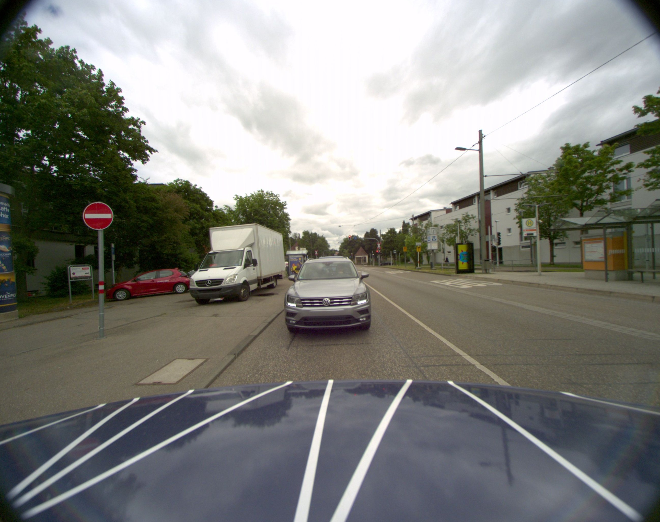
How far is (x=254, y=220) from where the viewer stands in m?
47.0

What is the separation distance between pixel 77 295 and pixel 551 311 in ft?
75.1

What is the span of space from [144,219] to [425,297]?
665 inches

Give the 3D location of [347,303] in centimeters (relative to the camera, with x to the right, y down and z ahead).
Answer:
(34, 83, 457)

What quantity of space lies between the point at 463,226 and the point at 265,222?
36.1 meters

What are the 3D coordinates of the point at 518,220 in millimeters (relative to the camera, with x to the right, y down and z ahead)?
(23671, -5088, 29219)

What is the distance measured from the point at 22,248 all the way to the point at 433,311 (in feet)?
54.5

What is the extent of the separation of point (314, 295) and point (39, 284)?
68.7 ft

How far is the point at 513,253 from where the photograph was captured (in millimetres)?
29927

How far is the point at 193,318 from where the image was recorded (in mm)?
7167

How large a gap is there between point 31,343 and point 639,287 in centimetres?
1833

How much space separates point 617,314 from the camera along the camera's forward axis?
6.01 m

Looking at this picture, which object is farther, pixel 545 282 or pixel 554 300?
pixel 545 282

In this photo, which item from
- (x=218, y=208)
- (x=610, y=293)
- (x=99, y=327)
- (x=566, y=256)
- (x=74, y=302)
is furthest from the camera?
(x=218, y=208)

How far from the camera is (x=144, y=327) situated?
6.26 metres

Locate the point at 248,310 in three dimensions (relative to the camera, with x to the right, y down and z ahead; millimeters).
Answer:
(-2848, 1730, 8089)

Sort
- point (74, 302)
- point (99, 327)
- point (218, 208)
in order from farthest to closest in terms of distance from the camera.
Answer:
point (218, 208) → point (74, 302) → point (99, 327)

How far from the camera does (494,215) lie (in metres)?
32.6

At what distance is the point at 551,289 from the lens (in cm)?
935

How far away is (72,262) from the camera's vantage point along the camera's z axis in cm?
1588

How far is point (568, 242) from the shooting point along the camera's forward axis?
24269mm

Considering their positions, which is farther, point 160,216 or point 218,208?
point 218,208

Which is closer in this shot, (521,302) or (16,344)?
(16,344)
